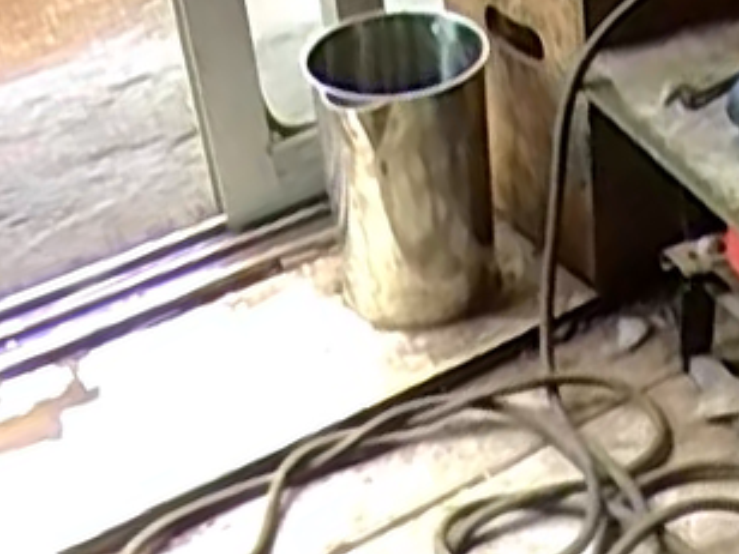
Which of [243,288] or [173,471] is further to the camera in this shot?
[243,288]

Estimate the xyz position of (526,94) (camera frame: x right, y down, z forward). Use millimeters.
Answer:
(121, -141, 1074)

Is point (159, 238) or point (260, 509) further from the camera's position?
point (159, 238)

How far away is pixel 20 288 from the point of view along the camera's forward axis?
1.16 metres

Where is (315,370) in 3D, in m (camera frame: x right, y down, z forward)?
(-0.040, 0.069, 1.041)

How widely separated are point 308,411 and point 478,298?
0.17 metres

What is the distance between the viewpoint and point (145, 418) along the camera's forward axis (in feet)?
3.41

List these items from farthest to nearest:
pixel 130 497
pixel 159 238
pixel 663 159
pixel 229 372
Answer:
pixel 159 238 → pixel 229 372 → pixel 130 497 → pixel 663 159

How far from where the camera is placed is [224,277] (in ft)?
3.73

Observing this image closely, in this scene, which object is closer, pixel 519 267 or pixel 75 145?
pixel 519 267

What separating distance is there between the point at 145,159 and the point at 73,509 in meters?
0.40

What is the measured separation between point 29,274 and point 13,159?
118 millimetres

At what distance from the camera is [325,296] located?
1126mm

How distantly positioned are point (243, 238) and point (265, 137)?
85 millimetres

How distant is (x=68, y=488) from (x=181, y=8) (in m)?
0.36

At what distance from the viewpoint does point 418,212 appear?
1.06m

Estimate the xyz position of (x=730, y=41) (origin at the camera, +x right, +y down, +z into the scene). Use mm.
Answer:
(252, -165, 963)

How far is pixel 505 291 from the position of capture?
1.09m

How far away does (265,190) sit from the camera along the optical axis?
116.4 cm

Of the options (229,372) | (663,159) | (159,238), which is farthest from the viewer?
(159,238)

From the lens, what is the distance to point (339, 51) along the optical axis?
1.04m

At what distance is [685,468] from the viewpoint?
0.94 metres

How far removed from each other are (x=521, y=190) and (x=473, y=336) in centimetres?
15.6
